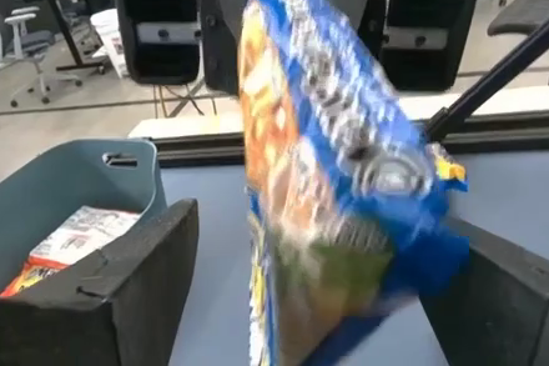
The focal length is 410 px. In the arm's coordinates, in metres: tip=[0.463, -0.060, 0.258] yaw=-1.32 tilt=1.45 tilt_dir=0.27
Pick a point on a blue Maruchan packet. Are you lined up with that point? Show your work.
Blue Maruchan packet: pixel (354, 251)
Where the gripper would land if lowered vertically: (300, 215)
Gap right in the image: about 0.009 m
Gap up in the image: about -0.034 m
Image right, in the arm's axes = (cos(yaw), sin(yaw)) = (cos(-1.32), sin(-1.32)) = (0.248, -0.969)
Image up, in the arm's axes = (-sin(yaw), cos(yaw)) = (0.969, 0.248)
Move = gap right * image right + gap up * image up = 0.009 * (0.248, -0.969) + (-0.034) * (0.969, 0.248) = (-0.031, -0.017) m
New position = tip + move = (0.463, -0.060) + (-0.031, -0.017) = (0.432, -0.077) m
Length of the move = sqrt((-0.031)^2 + (-0.017)^2) = 0.035 m
Lined up (within 0.02 m)? 0.035 >= 0.02, so no
